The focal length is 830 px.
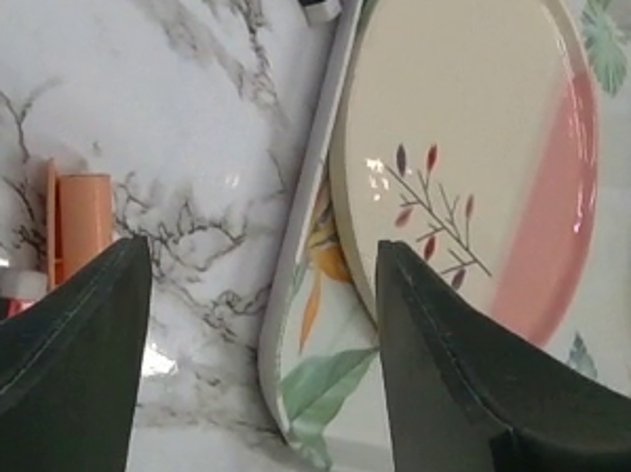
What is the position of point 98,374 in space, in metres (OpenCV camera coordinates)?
(-0.030, 0.019, 0.114)

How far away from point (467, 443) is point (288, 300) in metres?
0.220

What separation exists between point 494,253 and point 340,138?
0.125m

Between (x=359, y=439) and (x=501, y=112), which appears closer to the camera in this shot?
(x=359, y=439)

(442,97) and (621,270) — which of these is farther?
(621,270)

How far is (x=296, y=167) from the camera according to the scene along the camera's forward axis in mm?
319

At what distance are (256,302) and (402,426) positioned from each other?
188 millimetres

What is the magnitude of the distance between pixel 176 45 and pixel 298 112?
0.205 ft

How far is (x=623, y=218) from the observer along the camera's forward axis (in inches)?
20.97

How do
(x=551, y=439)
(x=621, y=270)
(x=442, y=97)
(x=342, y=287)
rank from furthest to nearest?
(x=621, y=270) → (x=442, y=97) → (x=342, y=287) → (x=551, y=439)

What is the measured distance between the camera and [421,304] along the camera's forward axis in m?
0.113

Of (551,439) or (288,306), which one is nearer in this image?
(551,439)

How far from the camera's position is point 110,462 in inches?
4.85

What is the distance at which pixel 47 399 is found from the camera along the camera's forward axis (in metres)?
0.092

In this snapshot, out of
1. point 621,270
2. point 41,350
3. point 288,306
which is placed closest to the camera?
point 41,350

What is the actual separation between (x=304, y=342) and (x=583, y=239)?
0.664 ft

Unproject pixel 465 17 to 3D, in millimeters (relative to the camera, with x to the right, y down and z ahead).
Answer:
(69, -101, 375)

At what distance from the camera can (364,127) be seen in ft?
1.078

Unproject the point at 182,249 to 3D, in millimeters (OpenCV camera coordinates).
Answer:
(-45, 4, 281)

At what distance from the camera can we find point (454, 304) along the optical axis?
114 millimetres

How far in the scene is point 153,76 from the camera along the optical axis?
0.268 meters

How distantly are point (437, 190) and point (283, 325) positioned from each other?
4.28 inches

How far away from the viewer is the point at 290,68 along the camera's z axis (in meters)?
0.315
